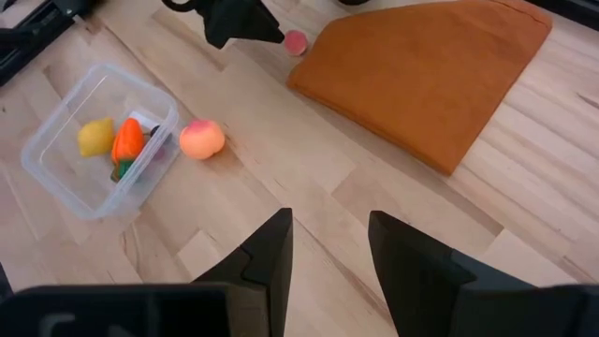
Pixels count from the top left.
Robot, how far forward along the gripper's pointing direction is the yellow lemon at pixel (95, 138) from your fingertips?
29.8 cm
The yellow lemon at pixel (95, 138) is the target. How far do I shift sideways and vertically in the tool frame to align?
28.4 cm to the left, then 4.4 cm down
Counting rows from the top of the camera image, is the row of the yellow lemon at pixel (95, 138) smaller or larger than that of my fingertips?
smaller
